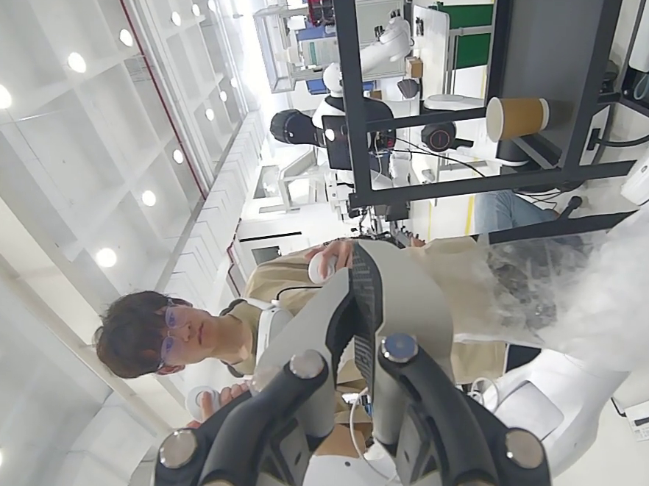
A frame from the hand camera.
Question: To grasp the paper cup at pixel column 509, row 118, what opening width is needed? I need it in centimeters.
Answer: Approximately 6.4 cm

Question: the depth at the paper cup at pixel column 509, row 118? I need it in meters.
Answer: Approximately 0.598 m

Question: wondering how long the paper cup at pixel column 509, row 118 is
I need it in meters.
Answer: Approximately 0.106 m

